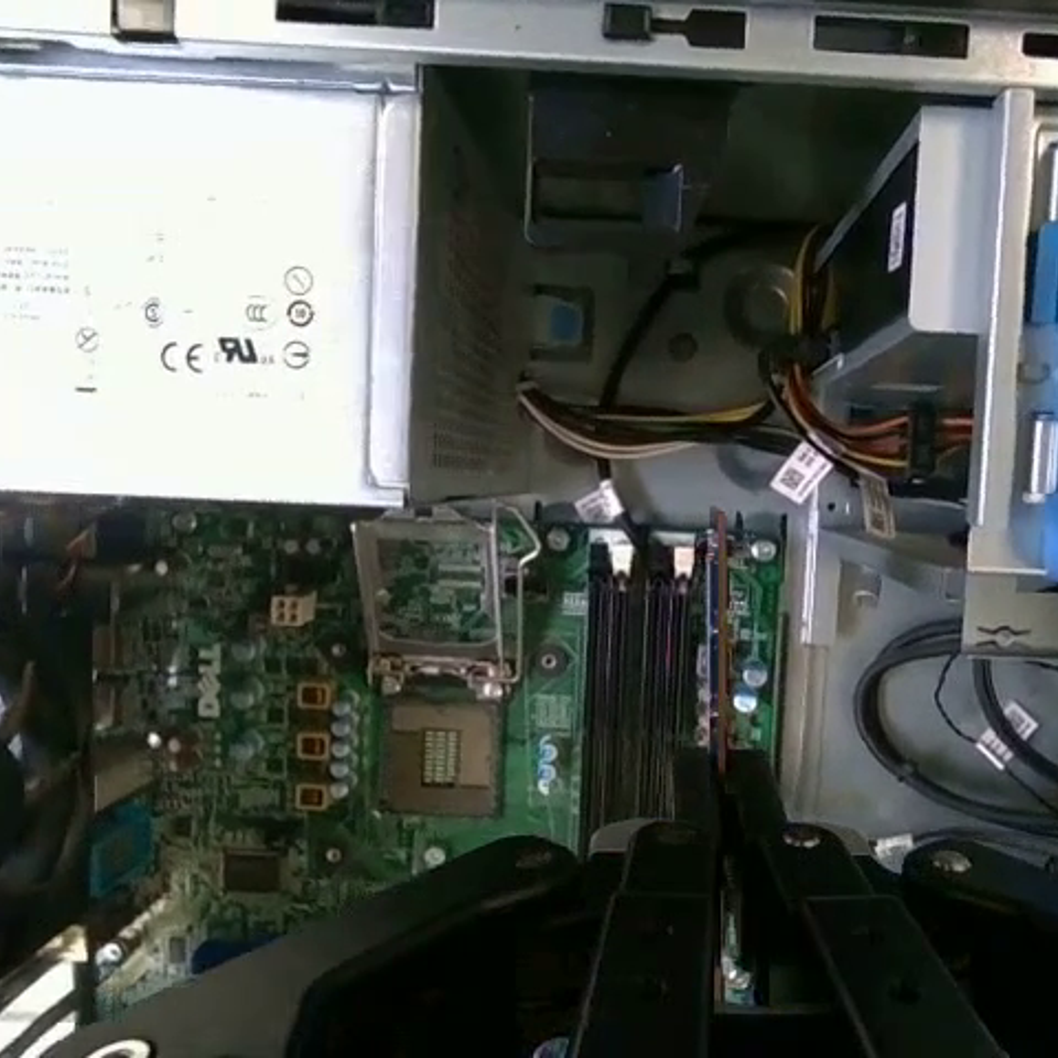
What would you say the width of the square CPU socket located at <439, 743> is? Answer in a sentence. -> I'd say 4.3 centimetres.
